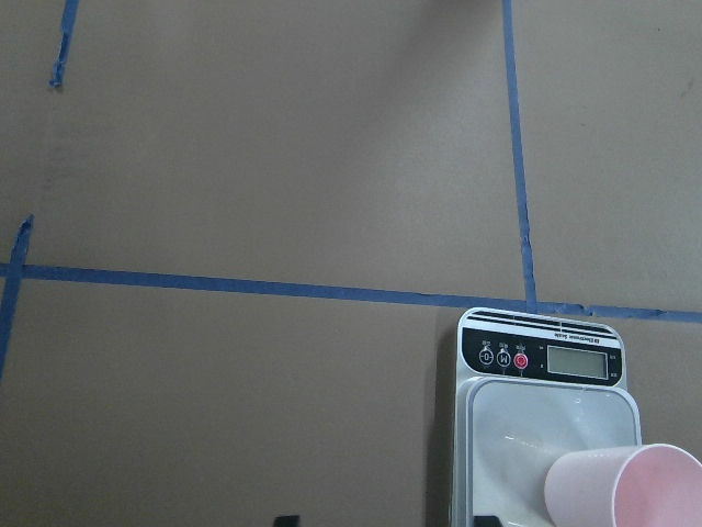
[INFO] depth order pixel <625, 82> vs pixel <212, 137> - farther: Pixel <625, 82>.
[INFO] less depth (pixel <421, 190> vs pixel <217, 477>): Pixel <217, 477>.
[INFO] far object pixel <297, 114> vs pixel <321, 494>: Pixel <297, 114>.
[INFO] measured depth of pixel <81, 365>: 13.7 in.
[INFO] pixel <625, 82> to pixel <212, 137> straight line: 16.7 in.
